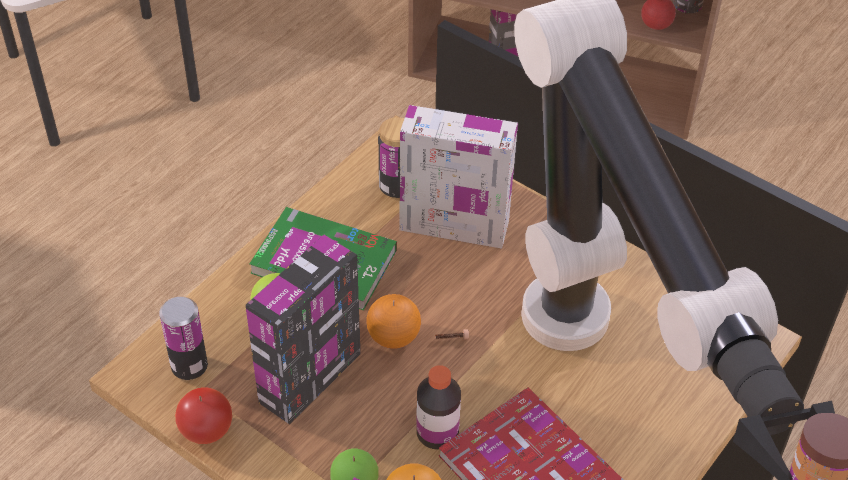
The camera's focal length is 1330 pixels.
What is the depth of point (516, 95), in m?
2.274
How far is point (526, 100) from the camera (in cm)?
226.6
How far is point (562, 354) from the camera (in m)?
1.966
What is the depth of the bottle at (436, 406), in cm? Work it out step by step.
Real span ≈ 5.6 cm
Edge pixels: (417, 406), (459, 407)
Apparent span = √((459 - 417)² + (407 - 406)²) = 42 px
Depth = focal length · real span / apparent span = 1330 · 5.6 / 42 = 177.3 cm
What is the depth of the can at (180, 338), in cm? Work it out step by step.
Real span ≈ 5.2 cm
Edge pixels: (165, 342), (202, 334)
Apparent span = √((202 - 165)² + (342 - 334)²) = 38 px
Depth = focal length · real span / apparent span = 1330 · 5.2 / 38 = 182.0 cm
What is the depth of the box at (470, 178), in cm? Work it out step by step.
Real span ≈ 17.1 cm
Edge pixels: (400, 167), (511, 185)
Apparent span = √((511 - 400)² + (185 - 167)²) = 112 px
Depth = focal length · real span / apparent span = 1330 · 17.1 / 112 = 203.1 cm
